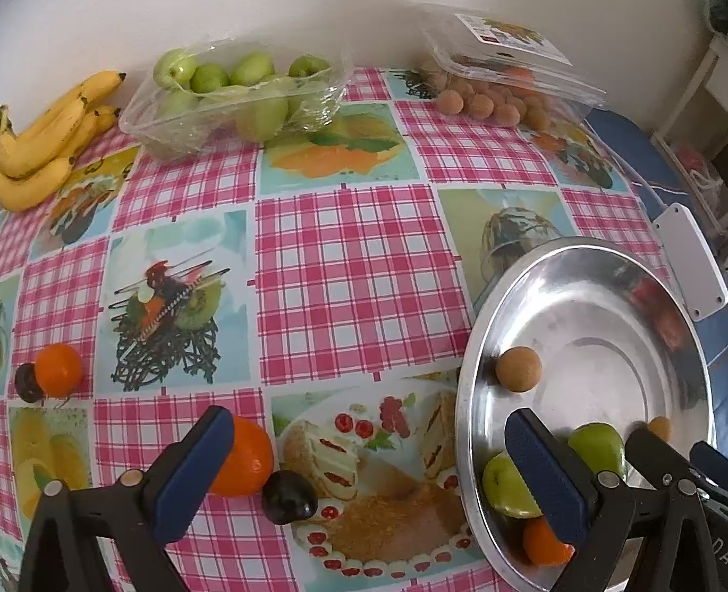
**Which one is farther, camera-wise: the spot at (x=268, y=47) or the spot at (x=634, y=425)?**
The spot at (x=268, y=47).

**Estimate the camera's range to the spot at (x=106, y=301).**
~176 mm.

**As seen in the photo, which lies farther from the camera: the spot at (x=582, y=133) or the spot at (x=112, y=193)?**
The spot at (x=582, y=133).

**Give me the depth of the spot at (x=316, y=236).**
~202 mm.

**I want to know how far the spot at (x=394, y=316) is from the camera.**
~185 mm.

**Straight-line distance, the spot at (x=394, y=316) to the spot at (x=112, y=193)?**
~262 mm.

